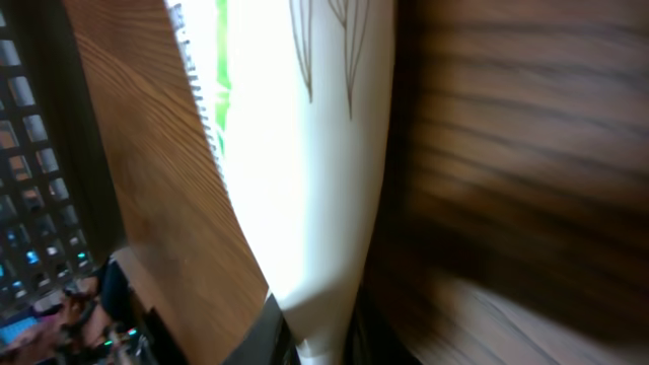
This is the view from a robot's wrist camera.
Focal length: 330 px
Query: Which is more close to camera, the surface at (458, 97) or the surface at (191, 198)?
Result: surface at (458, 97)
Query: Camera distance of the surface at (358, 304), in inches? Leave out the unit.
Result: 3.0
Query: What depth would a depth sensor at the camera report for the surface at (260, 329), in inches? Leave out the unit.
Result: 2.6
Query: From the camera, how far is the surface at (317, 339), in inches? Leave out the unit.
Result: 2.9
Query: The surface at (509, 173) and the surface at (87, 218): how much farther off is the second one, in inches? Leave out the unit.
Result: 12.8
Query: The surface at (509, 173) is how far from the surface at (87, 218), in inches? Leave out the unit.
Result: 18.4
